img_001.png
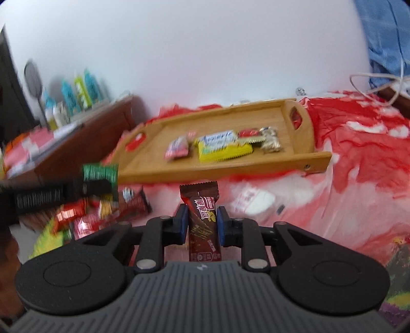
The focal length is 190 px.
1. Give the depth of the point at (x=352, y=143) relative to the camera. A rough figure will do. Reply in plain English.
Maybe 22 centimetres.
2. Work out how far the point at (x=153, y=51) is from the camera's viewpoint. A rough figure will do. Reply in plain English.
It's 64 centimetres away.
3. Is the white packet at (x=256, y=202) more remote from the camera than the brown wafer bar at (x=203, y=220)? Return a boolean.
True
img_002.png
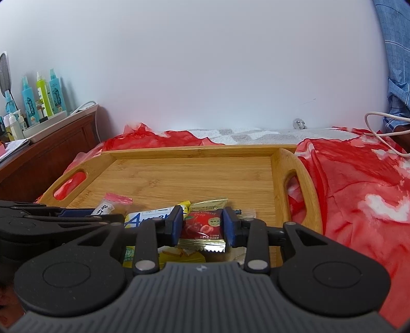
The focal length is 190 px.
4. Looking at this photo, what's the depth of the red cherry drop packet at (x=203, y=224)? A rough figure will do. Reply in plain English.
Maybe 14 centimetres.
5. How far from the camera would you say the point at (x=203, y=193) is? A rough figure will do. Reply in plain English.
24 centimetres.
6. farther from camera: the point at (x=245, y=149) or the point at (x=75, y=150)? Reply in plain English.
Probably the point at (x=75, y=150).
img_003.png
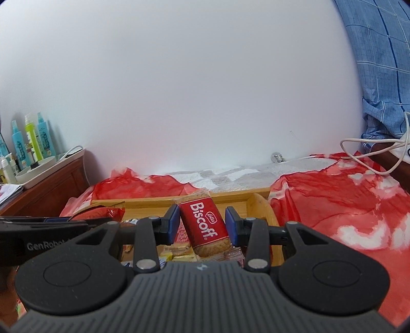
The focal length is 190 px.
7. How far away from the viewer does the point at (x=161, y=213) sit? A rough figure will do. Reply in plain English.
33 centimetres or so.
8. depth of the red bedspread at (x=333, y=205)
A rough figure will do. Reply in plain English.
Estimated at 26 centimetres.
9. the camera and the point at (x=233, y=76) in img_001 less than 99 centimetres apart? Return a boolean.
True
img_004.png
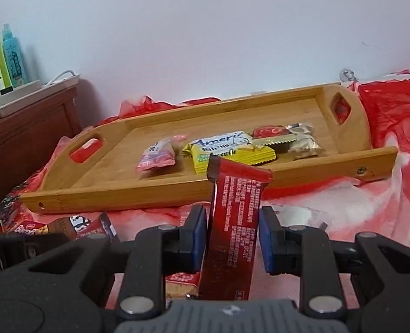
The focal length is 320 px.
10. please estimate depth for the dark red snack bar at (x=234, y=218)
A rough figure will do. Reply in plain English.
13 centimetres from the camera.
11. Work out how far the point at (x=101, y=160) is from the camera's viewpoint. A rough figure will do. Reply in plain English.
43 centimetres.
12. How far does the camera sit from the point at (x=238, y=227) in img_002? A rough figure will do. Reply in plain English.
Roughly 10 centimetres from the viewpoint.
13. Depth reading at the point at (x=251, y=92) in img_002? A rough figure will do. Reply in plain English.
I'd estimate 49 centimetres.
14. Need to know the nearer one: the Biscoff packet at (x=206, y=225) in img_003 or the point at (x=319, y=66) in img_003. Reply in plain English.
That would be the Biscoff packet at (x=206, y=225) in img_003.
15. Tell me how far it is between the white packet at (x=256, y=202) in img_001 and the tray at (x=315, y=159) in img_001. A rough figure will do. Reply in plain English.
9 centimetres or so.
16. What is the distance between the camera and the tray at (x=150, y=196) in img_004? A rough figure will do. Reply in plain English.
The camera is 29 centimetres from the tray at (x=150, y=196) in img_004.
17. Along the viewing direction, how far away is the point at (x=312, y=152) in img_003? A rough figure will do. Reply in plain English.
Around 52 centimetres.
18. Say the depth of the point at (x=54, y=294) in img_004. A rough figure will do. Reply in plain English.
It's roughly 6 centimetres from the lens.
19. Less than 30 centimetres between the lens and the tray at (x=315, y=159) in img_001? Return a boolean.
True
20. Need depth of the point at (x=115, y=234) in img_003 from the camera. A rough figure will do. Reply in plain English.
7 centimetres from the camera.
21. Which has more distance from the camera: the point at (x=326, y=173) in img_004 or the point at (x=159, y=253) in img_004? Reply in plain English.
Looks like the point at (x=326, y=173) in img_004.
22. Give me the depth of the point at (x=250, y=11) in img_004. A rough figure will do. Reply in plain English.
65 centimetres from the camera.
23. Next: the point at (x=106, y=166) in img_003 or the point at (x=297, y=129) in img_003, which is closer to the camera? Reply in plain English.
The point at (x=297, y=129) in img_003 is closer.
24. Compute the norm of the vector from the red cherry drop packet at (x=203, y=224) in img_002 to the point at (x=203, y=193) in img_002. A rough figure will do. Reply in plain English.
Approximately 10 centimetres.
